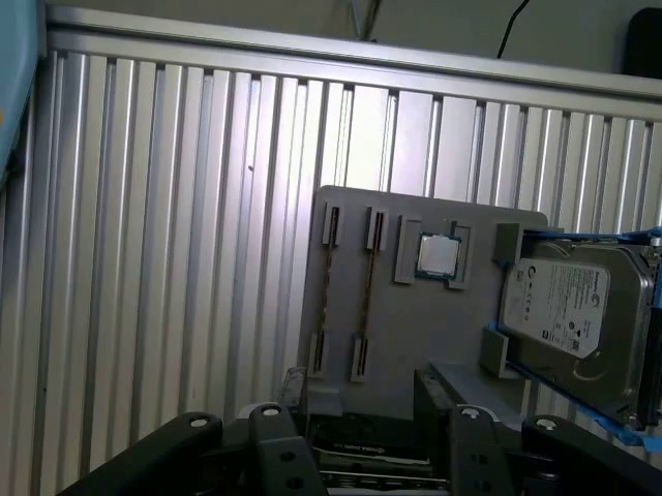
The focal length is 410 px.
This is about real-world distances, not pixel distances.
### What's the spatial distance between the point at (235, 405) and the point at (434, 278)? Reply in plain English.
About 208 mm apart.

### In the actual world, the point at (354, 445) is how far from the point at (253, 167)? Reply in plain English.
They're about 233 mm apart.

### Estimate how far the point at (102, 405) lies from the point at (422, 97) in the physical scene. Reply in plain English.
I'd say 387 mm.

